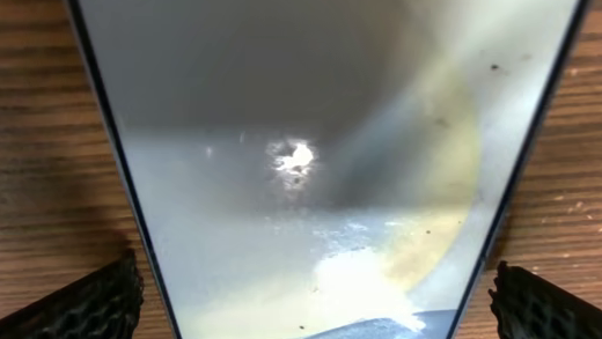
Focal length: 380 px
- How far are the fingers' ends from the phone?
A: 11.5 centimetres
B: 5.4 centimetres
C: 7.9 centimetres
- B
